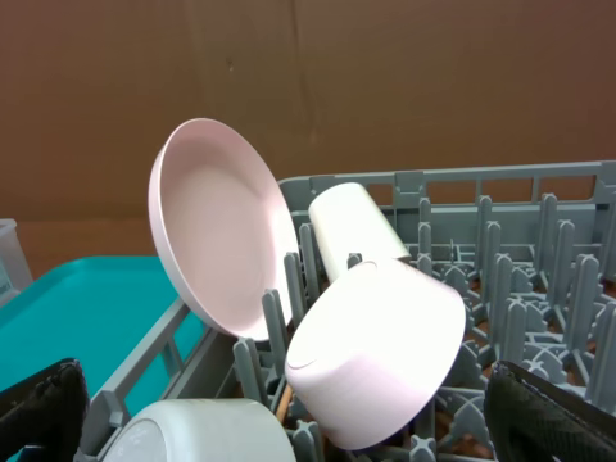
* **point <105, 221> camera depth (centimetres):** 75
* **3D distance between point <118, 429> and point <19, 130> (centimetres):** 73
* **far object point <118, 429> vs point <19, 130>:** point <19, 130>
* **which nearer point <333, 353> vs point <279, 225>:** point <333, 353>
* **camera-nearest of point <267, 293> and point <374, 23>:** point <267, 293>
* **real distance point <105, 221> to point <333, 353> (centimetres):** 67
